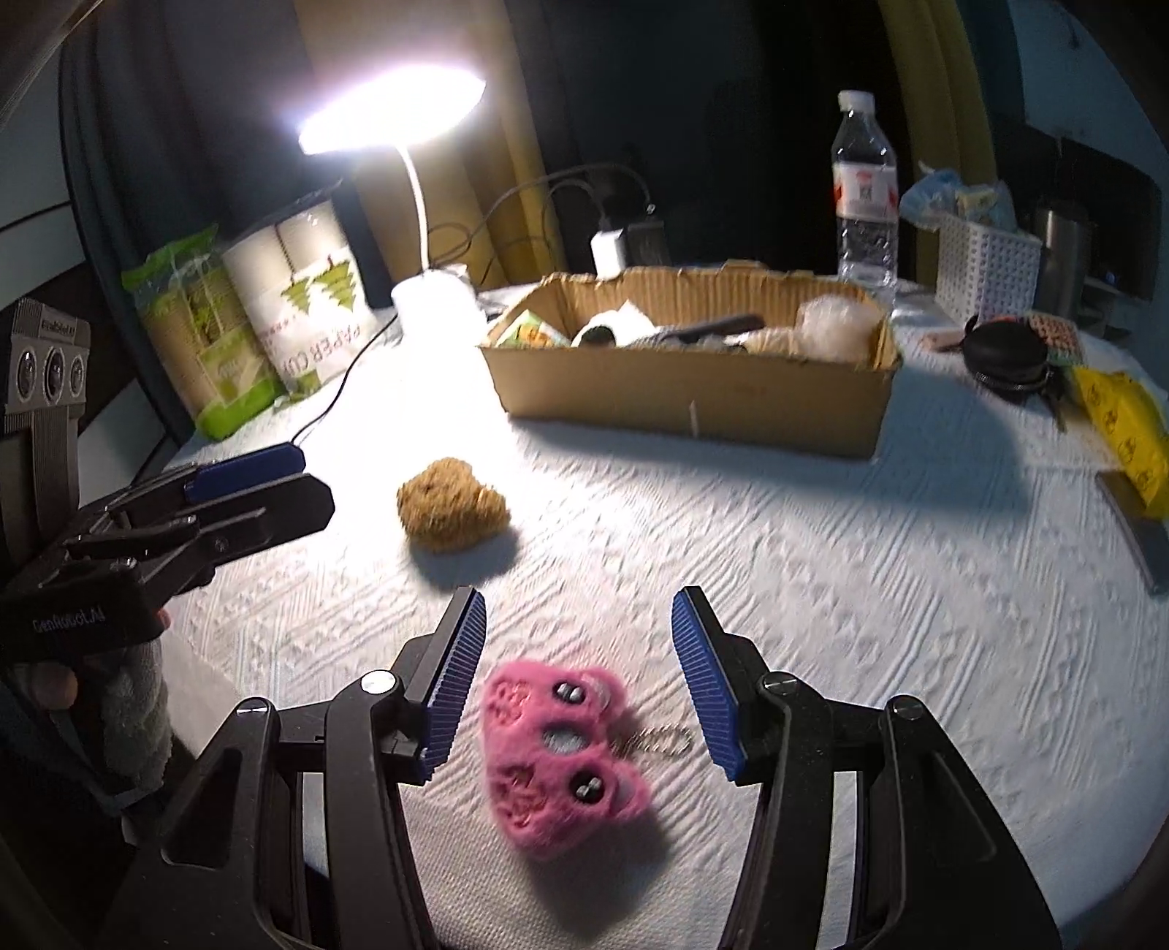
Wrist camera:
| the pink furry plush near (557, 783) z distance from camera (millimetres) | 118 |
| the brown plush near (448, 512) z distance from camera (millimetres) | 225 |
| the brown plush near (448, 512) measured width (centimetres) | 5.1 |
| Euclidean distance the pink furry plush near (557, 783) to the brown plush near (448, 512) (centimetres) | 14.6 |
